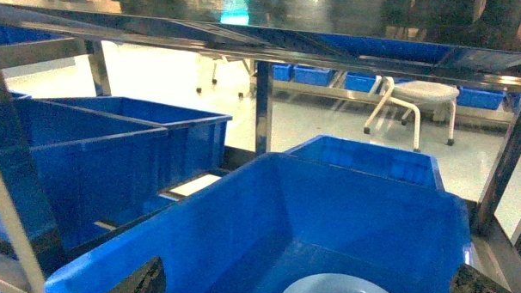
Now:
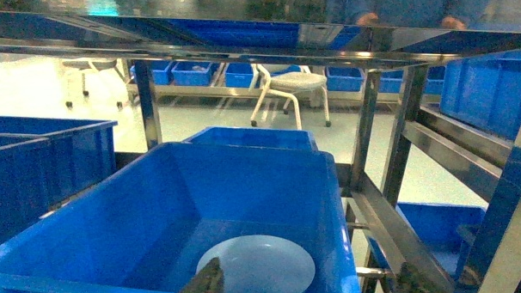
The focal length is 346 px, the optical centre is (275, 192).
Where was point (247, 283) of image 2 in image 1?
out of view
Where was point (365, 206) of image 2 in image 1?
[489, 259]
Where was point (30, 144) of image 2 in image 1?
[151, 133]
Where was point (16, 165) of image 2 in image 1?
[135, 151]
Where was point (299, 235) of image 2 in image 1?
[401, 286]
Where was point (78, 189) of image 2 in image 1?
[186, 177]
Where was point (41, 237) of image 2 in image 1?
[123, 251]
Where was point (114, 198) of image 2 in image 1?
[207, 211]
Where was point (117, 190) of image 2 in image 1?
[211, 202]
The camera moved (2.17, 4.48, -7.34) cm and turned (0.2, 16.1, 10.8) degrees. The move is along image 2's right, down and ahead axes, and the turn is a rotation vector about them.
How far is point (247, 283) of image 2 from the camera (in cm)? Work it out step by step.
In image 1: out of view, so can't triangulate
Depth by eye ≈ 54.1 cm
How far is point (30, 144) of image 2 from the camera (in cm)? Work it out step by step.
In image 1: (151, 133)
Lens distortion: small
With the camera's turn undone = (151, 133) rotated by (-0.2, -16.1, -10.8) degrees = (15, 163)
Shift in y = 163 − 144 = 19 px
Pixels from centre = 163 − 192 = -29 px
Depth = (focal length × move down − pixels from centre × move ahead) ÷ shift = (346 × 4.48 − (-29) × (-7.34)) ÷ 19 = (1550.08 − 212.86) ÷ 19 = 1337.22 ÷ 19 = 70.4 cm
